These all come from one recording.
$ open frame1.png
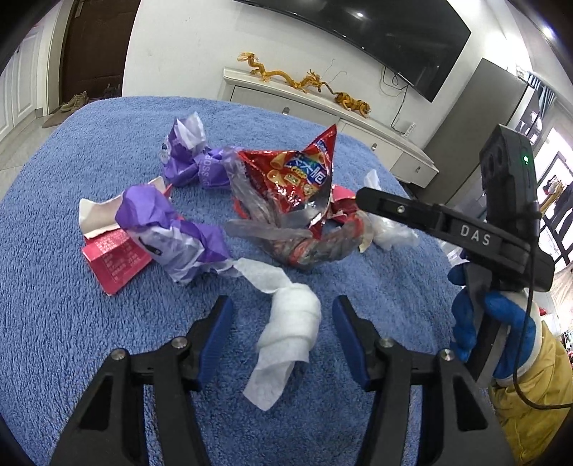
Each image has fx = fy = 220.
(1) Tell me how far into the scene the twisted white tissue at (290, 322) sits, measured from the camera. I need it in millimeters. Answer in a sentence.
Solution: From the lens, the twisted white tissue at (290, 322) is about 102 mm away.
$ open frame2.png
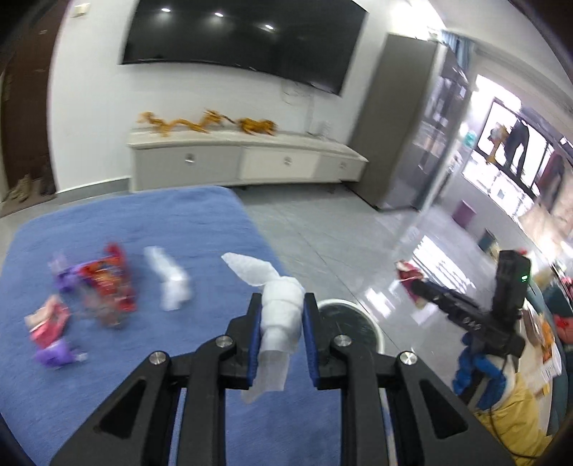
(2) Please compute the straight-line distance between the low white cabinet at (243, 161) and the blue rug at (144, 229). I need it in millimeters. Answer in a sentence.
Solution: In the real scene, the low white cabinet at (243, 161) and the blue rug at (144, 229) are separated by 990 mm, point to point.
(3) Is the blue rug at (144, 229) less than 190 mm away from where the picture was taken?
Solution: No.
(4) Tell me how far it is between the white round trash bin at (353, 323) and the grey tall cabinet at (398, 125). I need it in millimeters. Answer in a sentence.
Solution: A straight line from the white round trash bin at (353, 323) to the grey tall cabinet at (398, 125) would be 1663 mm long.
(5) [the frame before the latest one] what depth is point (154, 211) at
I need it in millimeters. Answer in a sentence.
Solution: In camera coordinates, point (154, 211) has a depth of 88 mm.
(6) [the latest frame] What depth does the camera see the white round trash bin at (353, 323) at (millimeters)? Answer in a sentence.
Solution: The white round trash bin at (353, 323) is at a depth of 631 mm.
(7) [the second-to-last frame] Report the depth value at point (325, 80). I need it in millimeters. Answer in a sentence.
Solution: The distance from the camera to point (325, 80) is 1069 mm.
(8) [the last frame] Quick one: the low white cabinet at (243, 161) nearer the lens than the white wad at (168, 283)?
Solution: No.
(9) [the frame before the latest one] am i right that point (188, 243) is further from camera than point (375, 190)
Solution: No.
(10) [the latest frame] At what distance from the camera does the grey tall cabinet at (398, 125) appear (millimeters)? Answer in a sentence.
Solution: In camera coordinates, the grey tall cabinet at (398, 125) has a depth of 1480 mm.
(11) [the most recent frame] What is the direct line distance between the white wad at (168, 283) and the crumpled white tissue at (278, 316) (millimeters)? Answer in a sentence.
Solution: Measured point to point, the white wad at (168, 283) and the crumpled white tissue at (278, 316) are 204 mm apart.
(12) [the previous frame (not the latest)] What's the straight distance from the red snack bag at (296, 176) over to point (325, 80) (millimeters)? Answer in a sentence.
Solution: distance from the red snack bag at (296, 176) to point (325, 80) is roughly 1319 mm
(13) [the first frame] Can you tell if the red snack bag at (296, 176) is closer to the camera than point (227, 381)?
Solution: No.
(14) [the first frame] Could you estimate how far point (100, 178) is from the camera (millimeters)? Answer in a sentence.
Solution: In camera coordinates, point (100, 178) has a depth of 142 mm.
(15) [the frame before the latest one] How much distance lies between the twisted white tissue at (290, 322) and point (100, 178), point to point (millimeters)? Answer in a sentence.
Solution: The distance separating the twisted white tissue at (290, 322) and point (100, 178) is roughly 197 mm.
